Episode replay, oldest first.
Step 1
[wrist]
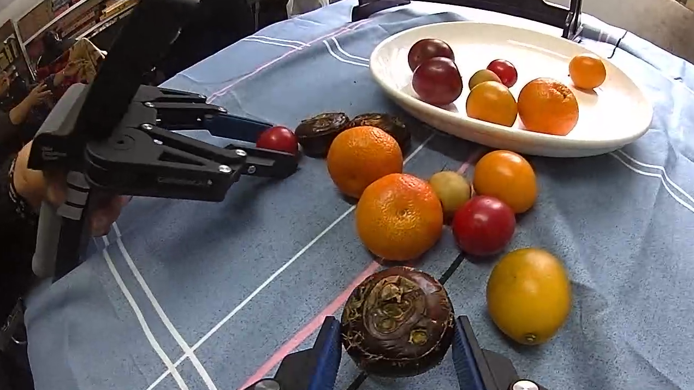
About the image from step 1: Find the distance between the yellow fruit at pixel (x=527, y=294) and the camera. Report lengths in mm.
123
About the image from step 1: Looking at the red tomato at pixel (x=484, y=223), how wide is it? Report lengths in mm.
31
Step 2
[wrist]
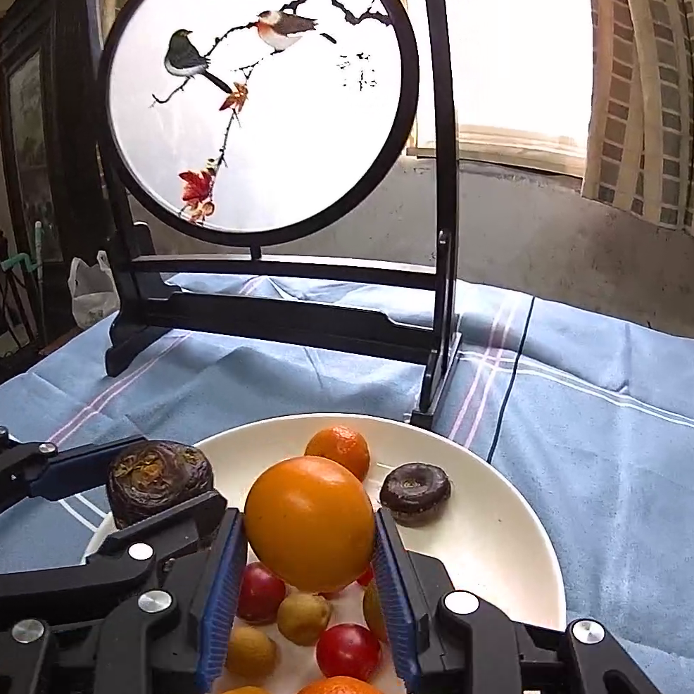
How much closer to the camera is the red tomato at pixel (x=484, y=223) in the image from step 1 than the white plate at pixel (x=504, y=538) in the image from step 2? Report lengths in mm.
63
